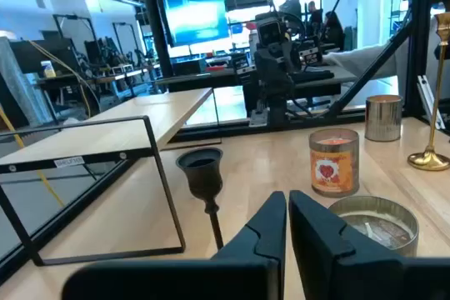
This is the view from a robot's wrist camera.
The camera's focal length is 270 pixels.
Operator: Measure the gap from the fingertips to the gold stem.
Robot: 443 millimeters
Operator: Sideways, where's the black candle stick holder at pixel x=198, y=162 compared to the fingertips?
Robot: Left 53 millimeters
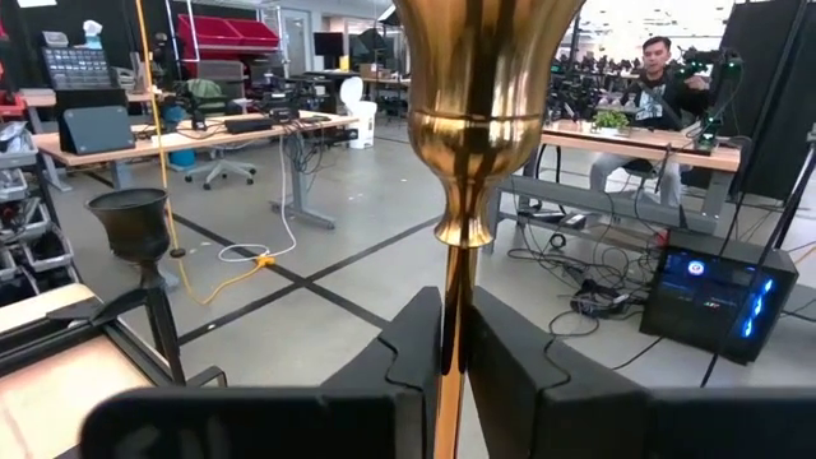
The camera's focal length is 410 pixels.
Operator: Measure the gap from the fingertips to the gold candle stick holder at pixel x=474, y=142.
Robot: 47 millimeters
